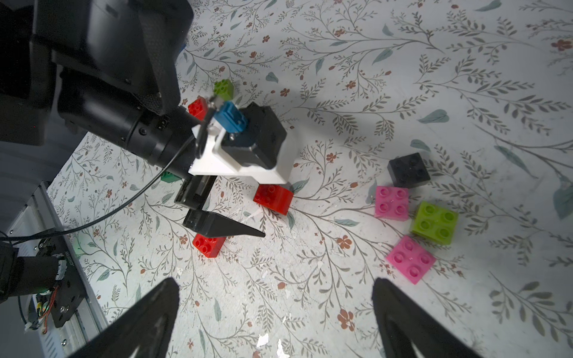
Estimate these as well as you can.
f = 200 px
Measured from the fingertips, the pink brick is 17.0 cm away.
